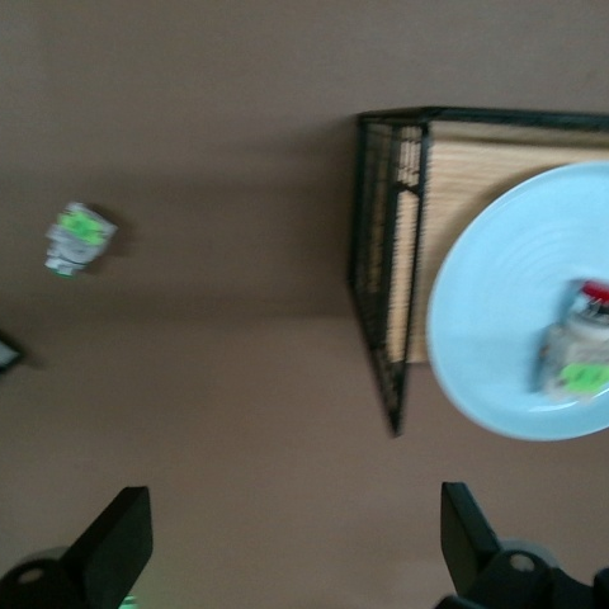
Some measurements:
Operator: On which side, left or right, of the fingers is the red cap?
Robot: Going by the photo, right.
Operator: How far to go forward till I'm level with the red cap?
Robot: Close to 0.135 m.
